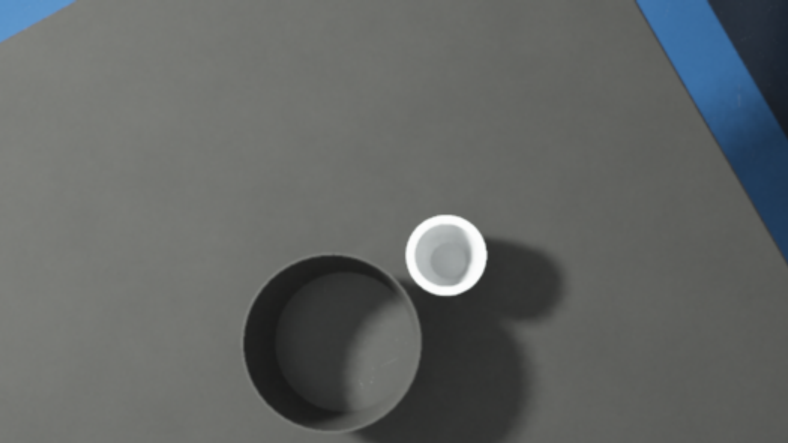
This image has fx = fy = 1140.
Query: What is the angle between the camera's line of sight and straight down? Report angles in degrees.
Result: 7 degrees
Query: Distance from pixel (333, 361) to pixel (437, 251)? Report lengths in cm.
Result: 11 centimetres
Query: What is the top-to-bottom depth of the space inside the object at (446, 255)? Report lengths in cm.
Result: 6 centimetres
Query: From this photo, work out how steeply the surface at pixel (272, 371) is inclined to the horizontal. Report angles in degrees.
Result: 80 degrees
